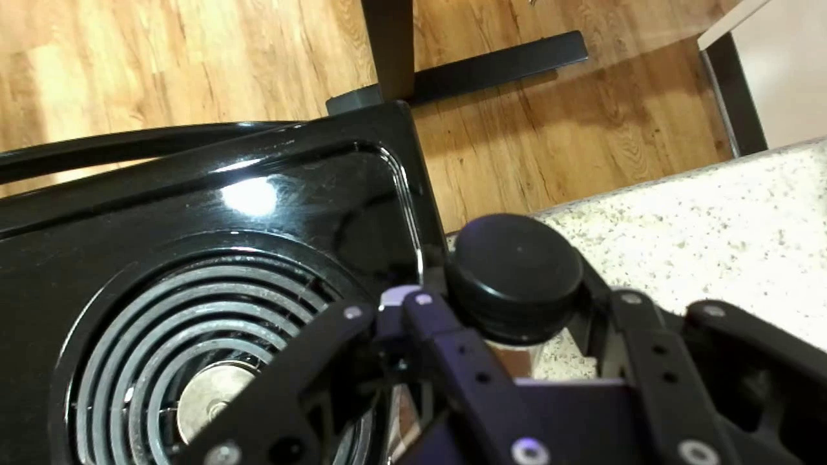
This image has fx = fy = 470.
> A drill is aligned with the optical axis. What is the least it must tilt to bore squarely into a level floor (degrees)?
7 degrees
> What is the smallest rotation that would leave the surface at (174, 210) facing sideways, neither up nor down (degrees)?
88 degrees
